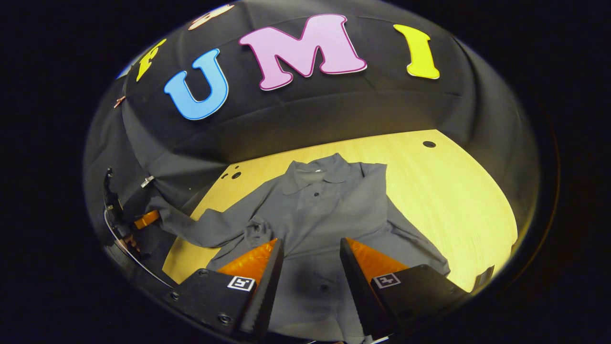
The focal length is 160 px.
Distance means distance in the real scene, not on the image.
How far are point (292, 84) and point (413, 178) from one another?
48.8 centimetres

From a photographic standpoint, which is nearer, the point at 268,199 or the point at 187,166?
the point at 268,199

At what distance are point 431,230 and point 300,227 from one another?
0.275 metres

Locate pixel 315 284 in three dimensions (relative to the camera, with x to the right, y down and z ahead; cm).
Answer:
(1.5, 20.5, 19.6)

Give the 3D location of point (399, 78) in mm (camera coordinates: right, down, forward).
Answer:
(317, -378, 346)

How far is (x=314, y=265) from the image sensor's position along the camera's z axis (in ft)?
0.746

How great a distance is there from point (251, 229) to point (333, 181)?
10.63 inches

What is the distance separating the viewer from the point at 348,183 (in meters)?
0.409

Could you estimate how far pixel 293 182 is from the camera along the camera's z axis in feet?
1.597

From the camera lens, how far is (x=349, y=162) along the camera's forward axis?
19.87 inches

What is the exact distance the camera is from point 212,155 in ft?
2.300

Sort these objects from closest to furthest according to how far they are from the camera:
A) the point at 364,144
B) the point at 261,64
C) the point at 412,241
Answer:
the point at 412,241, the point at 261,64, the point at 364,144

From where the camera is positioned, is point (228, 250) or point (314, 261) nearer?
point (314, 261)

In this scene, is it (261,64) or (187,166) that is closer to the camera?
(261,64)

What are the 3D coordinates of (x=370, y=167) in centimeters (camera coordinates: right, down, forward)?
(17.6, -2.6, 39.3)

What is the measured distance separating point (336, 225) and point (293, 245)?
95 mm

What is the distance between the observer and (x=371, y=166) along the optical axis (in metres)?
0.394

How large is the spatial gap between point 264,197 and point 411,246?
0.419 meters

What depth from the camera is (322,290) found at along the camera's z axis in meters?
0.182

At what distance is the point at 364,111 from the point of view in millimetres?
487

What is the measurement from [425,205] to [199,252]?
0.630 metres

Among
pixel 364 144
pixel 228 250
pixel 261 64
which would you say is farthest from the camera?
pixel 364 144

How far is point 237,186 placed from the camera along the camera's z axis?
0.598 metres
